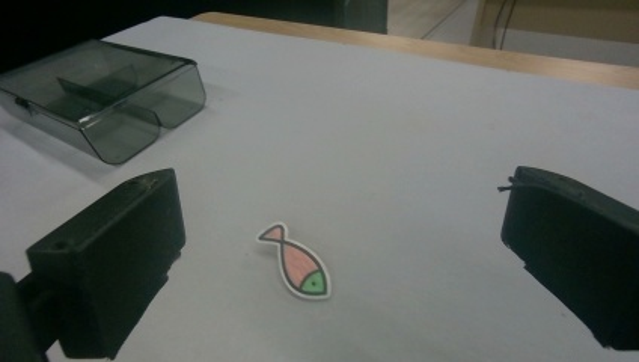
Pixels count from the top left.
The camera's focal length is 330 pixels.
Input: The fish near (296,263) — depth? Report lengths in cm. Number only.
Output: 19.6
Input: Would point (210,23) be more than 100 centimetres from the camera in this shot?
Output: No.
Input: How far off is the fish near (296,263) from point (324,264)? Report lengths in cm. Number only.
Output: 1.7
Input: i need the depth for point (492,122)
Report lengths in cm. Number only.
Output: 28.5
Input: For point (163,67) and point (324,264), whose distance to the camera is larger?
Output: point (163,67)
Input: Of the two, point (213,323) and point (418,88), which one is farther back?
Output: point (418,88)
Input: camera to point (510,91) distance pls
Report lengths in cm. Number only.
Output: 32.0
Input: Calculate the distance from point (510,91) to point (418,88). Report lengths in cm. Number only.
Output: 8.8
